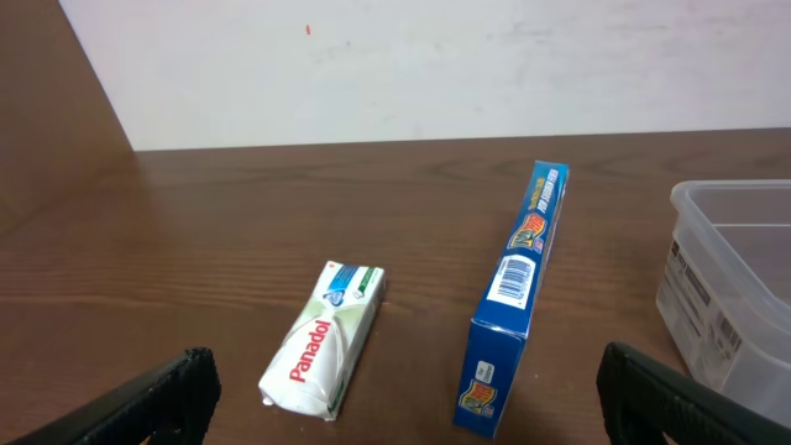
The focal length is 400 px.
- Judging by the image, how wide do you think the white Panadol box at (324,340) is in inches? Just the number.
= 2.1
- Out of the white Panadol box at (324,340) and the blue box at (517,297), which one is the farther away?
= white Panadol box
